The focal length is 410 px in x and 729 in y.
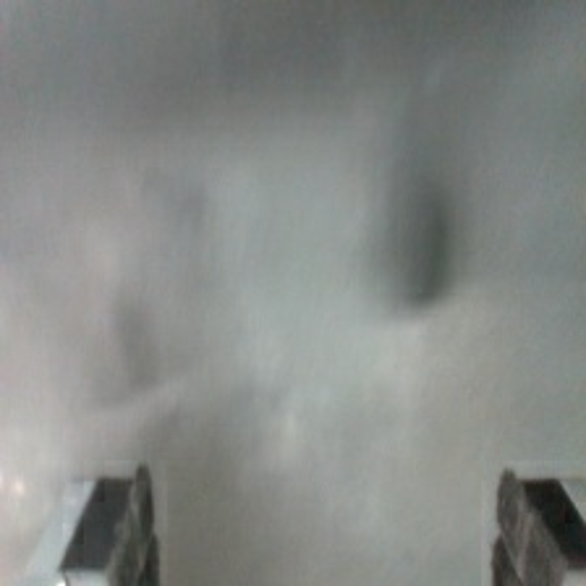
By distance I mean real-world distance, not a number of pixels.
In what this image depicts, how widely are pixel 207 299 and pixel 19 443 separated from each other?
46 millimetres

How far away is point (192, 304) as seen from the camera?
8.9cm

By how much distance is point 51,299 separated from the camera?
83mm

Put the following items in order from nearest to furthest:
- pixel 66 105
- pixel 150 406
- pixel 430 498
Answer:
1. pixel 66 105
2. pixel 150 406
3. pixel 430 498

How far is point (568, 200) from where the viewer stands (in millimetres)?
97

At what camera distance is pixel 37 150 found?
0.075 m

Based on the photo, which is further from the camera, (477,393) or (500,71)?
(477,393)

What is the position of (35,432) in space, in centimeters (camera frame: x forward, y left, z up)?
(9.1, 5.7, -1.8)

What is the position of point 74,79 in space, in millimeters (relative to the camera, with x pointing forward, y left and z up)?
(73, 39, 21)

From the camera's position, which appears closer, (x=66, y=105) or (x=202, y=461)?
(x=66, y=105)

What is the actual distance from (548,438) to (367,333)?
0.061 metres

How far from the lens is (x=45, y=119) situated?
0.074m

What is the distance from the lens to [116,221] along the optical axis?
3.19 inches

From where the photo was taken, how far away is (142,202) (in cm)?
8.1

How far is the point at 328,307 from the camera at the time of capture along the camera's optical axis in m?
0.095

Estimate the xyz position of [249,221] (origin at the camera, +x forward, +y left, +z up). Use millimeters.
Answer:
(86, 10, 8)

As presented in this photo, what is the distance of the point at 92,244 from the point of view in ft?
0.268

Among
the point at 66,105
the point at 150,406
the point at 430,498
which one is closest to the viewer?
the point at 66,105

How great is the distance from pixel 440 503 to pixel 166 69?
0.317 ft

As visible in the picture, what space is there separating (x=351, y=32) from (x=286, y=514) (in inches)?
2.76

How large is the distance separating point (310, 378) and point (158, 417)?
3.6 centimetres

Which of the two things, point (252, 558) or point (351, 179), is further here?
point (252, 558)

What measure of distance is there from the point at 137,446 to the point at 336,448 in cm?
4.8
